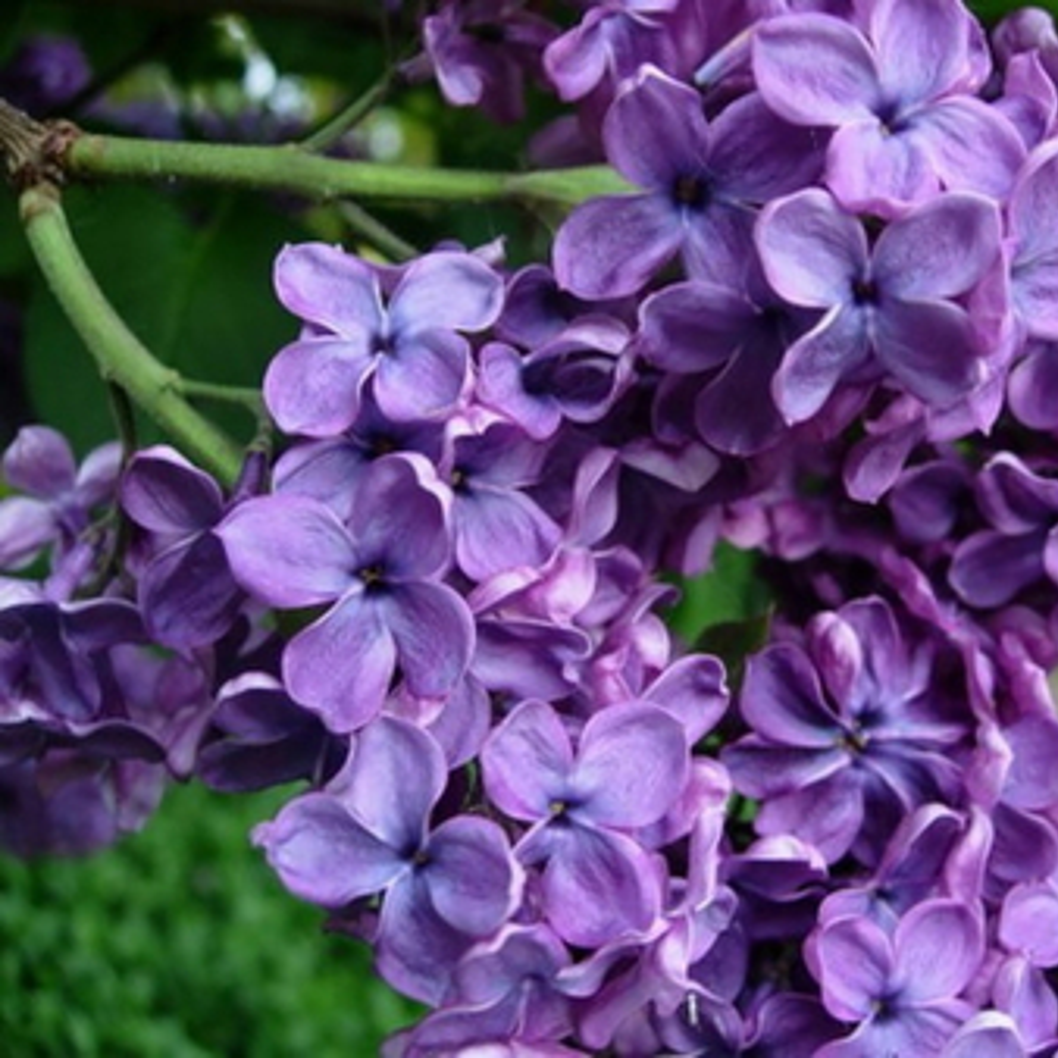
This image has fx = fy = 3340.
- Any idea how wide the green stem seen at <327, 170> is? Measure in cm.
- 0.4 cm
- The pale lavender floret seen at <399, 856> — how wide is it in reality? Measure in cm.
- 1.8 cm
- The lilac flower petal seen at <327, 852> — how long is it? Measure in cm.
- 1.2 cm
